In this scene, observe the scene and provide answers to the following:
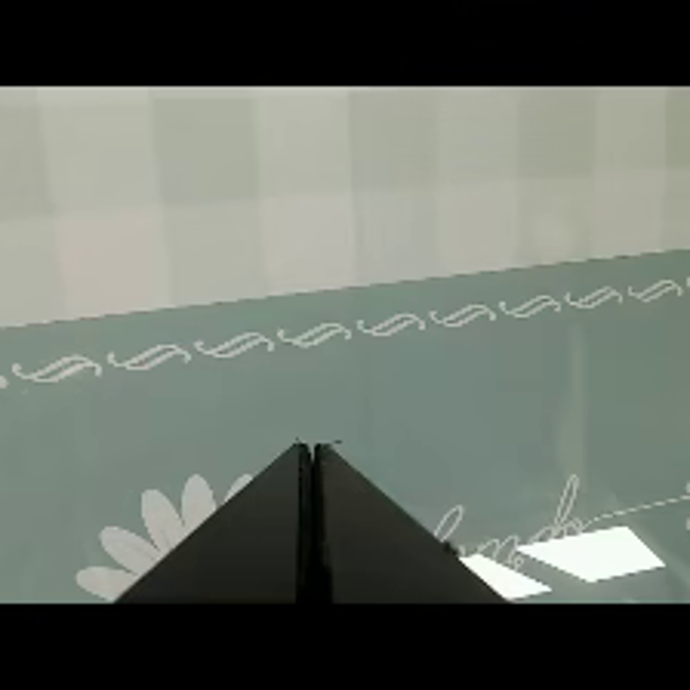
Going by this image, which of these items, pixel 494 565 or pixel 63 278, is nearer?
pixel 63 278

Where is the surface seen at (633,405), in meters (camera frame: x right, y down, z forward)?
(0.154, 0.024, 0.365)

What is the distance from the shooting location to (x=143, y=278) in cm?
28.3

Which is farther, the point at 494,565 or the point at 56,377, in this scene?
the point at 494,565

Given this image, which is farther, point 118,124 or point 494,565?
point 494,565

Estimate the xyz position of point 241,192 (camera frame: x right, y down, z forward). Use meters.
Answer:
(-0.031, -0.064, 0.288)

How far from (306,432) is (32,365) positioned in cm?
11.3

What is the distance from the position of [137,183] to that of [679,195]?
24.7cm

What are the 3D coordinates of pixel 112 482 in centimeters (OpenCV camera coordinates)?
(-8.3, 5.0, 29.5)

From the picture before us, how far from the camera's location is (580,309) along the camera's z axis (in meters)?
0.345

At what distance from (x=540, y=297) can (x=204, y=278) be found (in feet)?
0.502

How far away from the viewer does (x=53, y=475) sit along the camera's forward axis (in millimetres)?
287

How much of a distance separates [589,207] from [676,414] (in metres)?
0.120

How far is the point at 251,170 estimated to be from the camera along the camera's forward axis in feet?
0.941

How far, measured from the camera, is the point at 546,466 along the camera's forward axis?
1.172 feet

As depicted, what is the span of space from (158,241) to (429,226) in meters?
0.113

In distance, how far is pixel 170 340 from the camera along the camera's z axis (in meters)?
0.291

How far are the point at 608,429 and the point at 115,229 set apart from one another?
249mm

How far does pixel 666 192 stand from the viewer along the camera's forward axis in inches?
13.59

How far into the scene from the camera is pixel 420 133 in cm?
30.4

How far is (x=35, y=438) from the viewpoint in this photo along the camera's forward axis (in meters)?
0.282
